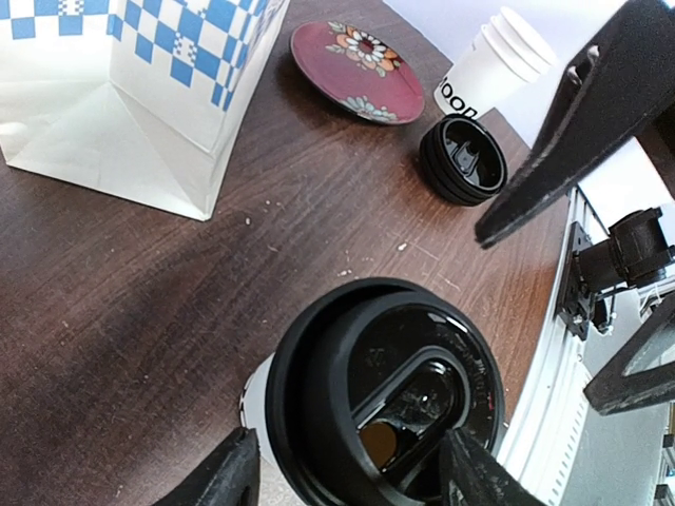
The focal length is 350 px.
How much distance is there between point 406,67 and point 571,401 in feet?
1.40

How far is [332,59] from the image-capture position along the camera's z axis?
0.33 m

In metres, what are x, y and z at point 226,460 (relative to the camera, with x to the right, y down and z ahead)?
(-0.029, 0.047, 0.072)

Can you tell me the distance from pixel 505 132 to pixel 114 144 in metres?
0.50

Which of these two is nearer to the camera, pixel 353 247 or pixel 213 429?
pixel 213 429

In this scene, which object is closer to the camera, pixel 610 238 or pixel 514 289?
pixel 514 289

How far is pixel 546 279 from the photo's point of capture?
1.245 ft

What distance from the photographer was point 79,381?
0.478ft

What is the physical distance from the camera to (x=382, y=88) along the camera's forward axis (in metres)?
0.35

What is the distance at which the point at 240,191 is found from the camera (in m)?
0.23

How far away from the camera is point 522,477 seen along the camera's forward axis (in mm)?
258

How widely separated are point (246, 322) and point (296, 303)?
3.6 cm

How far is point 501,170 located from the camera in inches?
12.76

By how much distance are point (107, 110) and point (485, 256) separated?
333mm

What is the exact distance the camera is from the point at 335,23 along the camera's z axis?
1.128 feet

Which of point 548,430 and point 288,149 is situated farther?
point 548,430

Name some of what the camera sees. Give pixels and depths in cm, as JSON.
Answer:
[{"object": "red flowered plate", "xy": [357, 69], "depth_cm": 34.0}]

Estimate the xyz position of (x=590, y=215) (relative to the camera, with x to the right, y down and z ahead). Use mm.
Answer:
(444, -88, 542)
